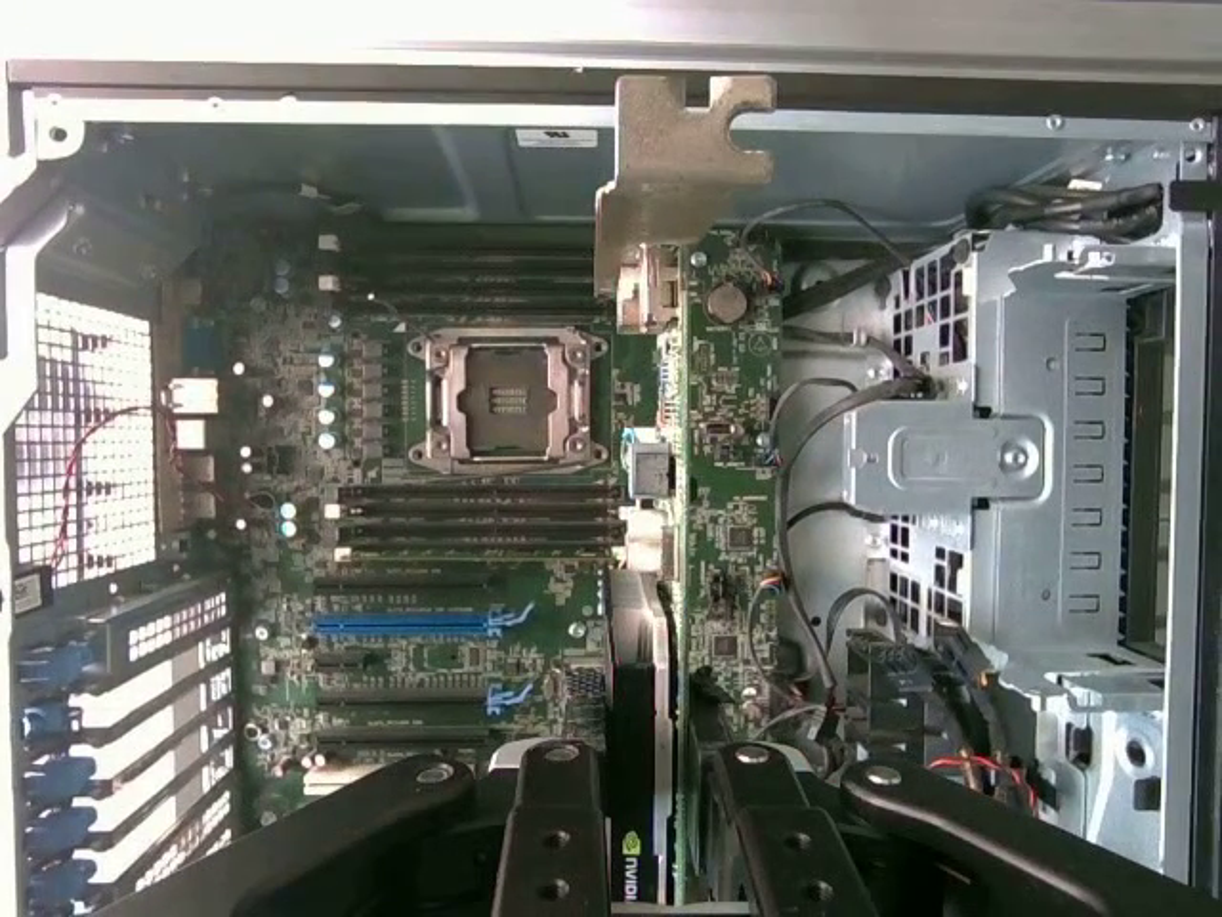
**Sliding the CPU socket toward the bracket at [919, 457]? Push it left or right, as the camera sees it?**
Right.

**Passing an item from the spot of the CPU socket to the spot of the bracket, which image direction does it move: left or right?**
Right.

